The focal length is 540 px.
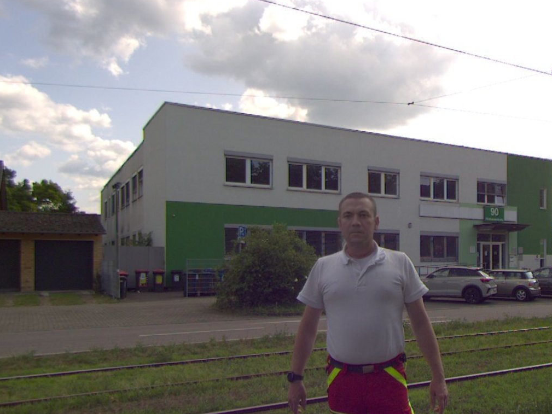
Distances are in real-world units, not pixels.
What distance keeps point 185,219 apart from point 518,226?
23035 millimetres

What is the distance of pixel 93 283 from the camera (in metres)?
27.3

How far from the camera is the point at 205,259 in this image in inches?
1153

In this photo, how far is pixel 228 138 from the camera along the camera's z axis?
30244 mm

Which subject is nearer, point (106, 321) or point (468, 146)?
point (106, 321)

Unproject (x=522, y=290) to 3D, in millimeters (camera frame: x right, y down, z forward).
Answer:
(11072, 3583, 22679)

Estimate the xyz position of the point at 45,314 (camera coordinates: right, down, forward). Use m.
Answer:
(-6.78, 3.14, 17.35)

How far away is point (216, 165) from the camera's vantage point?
98.2 ft

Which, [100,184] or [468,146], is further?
[100,184]

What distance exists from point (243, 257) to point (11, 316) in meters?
6.63

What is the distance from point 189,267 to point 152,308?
606 cm

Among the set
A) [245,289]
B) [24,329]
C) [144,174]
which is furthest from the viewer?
[144,174]

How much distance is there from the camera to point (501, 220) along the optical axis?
116 ft

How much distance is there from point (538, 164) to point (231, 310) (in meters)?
31.4

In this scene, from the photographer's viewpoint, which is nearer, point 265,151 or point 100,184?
point 265,151

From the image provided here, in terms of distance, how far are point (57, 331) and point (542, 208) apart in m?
36.9

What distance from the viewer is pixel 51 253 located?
27.0 metres

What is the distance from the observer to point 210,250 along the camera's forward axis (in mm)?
29386

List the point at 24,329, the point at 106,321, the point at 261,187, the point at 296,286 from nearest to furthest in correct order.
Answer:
the point at 296,286
the point at 24,329
the point at 106,321
the point at 261,187

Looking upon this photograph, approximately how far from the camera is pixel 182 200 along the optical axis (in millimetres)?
29026

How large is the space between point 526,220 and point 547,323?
1087 inches

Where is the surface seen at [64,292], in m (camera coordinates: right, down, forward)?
(-8.62, 3.48, 24.07)

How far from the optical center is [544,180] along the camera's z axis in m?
39.7
